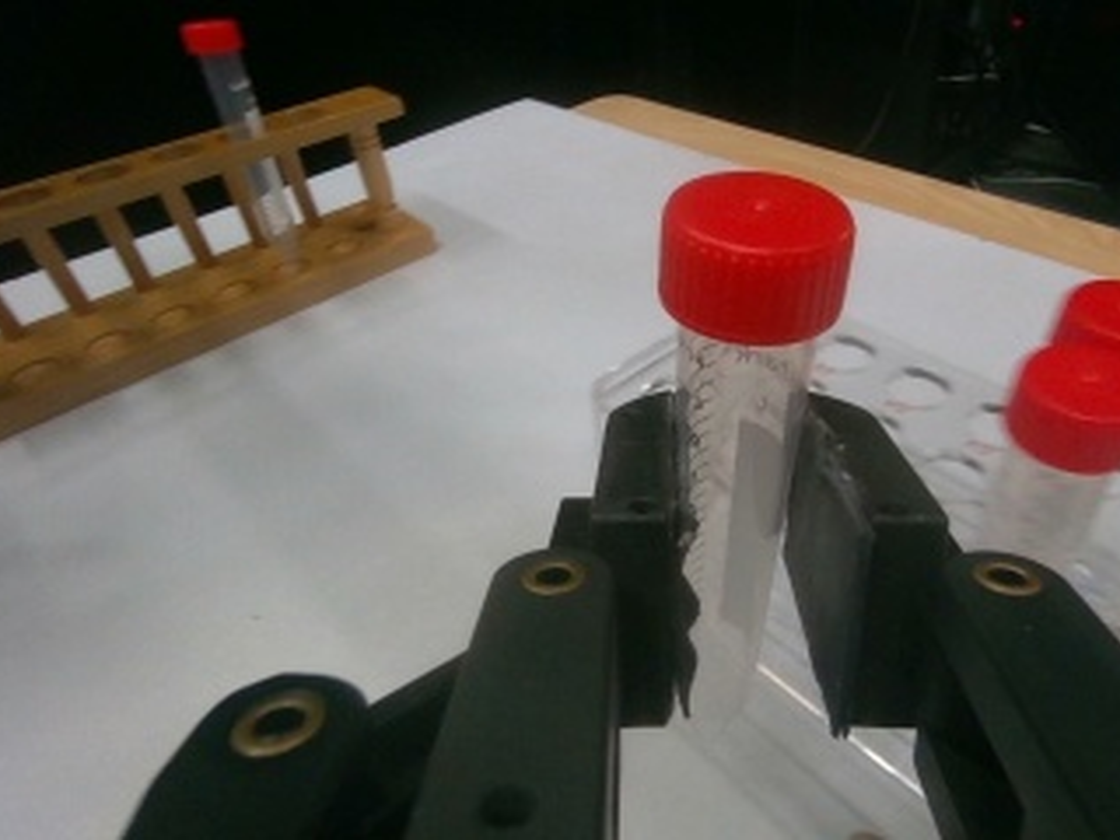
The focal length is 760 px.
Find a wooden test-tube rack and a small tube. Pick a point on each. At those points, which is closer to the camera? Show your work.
Wooden test-tube rack: pixel (5, 383), depth ~ 33.2 cm
Small tube: pixel (757, 229), depth ~ 6.5 cm
Comparison: 6.5 < 33.2
Closer: small tube
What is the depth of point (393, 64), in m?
1.155
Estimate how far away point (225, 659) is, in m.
0.237
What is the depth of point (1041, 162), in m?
1.924
